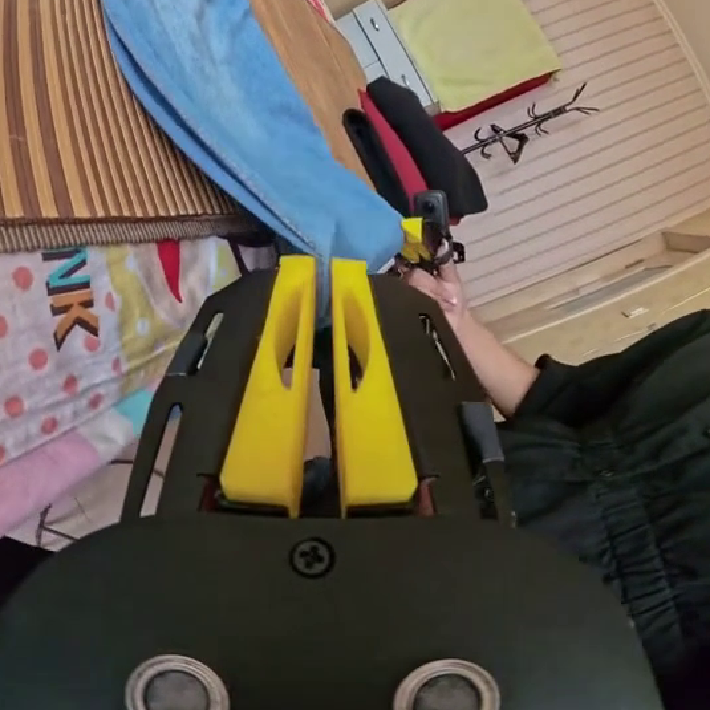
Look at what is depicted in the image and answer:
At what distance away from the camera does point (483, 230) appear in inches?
109.35

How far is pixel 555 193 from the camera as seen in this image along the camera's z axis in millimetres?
2477

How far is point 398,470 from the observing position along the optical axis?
7.3 centimetres

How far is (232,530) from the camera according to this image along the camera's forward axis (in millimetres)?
56

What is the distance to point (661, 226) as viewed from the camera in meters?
2.310

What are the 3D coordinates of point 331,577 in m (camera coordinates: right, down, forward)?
(-0.003, 0.034, 0.052)

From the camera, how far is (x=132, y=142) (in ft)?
0.612

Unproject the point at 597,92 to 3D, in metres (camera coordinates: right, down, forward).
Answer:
(1.900, -1.829, 2.003)

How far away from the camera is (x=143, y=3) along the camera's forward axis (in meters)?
0.185

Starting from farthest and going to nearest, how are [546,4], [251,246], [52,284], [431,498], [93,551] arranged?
[546,4], [251,246], [52,284], [431,498], [93,551]

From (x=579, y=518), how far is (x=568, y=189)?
114.68 inches

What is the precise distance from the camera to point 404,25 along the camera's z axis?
1948mm

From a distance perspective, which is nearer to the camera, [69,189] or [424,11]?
[69,189]

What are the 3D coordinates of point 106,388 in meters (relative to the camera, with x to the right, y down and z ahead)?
(-0.136, 0.025, 0.182)

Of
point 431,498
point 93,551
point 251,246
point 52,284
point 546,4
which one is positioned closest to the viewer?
point 93,551

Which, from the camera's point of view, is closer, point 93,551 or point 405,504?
point 93,551

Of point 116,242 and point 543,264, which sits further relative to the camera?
point 543,264

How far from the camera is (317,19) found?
910mm

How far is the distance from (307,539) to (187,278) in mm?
226

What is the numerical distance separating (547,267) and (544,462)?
2.837 m

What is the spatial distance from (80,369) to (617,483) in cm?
43.8

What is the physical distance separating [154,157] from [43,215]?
105 millimetres

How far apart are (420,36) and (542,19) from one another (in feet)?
3.408
